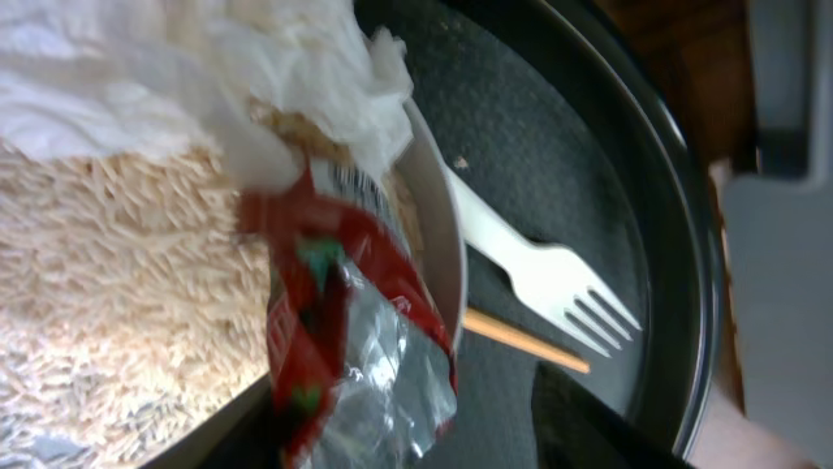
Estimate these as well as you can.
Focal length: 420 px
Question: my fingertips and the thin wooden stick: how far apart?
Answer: 2.4 inches

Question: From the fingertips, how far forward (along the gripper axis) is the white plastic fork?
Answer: 2.3 inches

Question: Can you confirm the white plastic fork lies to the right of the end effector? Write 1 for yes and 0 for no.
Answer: 1

